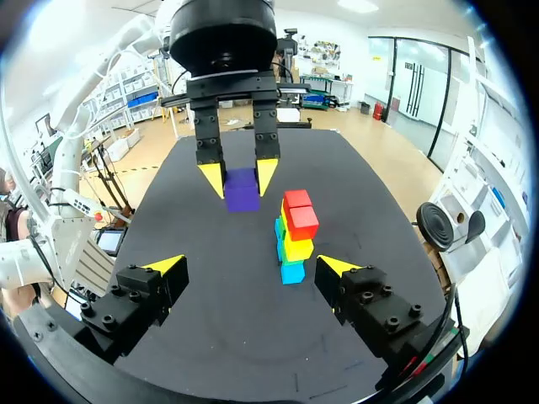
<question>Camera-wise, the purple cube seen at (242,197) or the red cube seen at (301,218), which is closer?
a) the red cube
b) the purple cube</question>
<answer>b</answer>
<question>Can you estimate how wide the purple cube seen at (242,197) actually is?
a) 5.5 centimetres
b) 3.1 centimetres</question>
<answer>b</answer>
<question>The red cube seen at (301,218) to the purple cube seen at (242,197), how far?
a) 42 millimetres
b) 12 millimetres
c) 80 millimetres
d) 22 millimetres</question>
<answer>c</answer>
